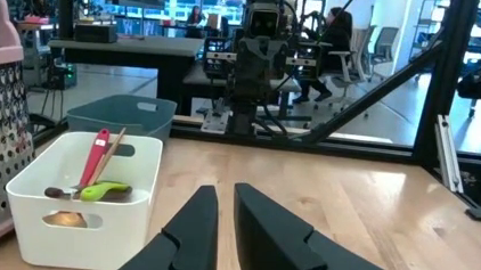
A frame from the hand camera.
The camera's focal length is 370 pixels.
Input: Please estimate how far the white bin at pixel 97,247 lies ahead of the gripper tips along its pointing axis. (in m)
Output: approximately 0.199 meters
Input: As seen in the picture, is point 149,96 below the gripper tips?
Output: no
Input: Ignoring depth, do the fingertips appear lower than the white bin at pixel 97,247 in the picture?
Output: no
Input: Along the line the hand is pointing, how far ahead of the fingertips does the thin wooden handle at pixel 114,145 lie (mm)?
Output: approximately 357 millimeters
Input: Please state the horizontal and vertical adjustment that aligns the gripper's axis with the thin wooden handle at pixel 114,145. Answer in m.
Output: 0.108 meters left and 0.126 meters down
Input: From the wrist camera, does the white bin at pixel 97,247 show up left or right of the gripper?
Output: left
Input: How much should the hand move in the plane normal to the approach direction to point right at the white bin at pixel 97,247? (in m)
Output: 0.098 meters left and 0.169 meters down
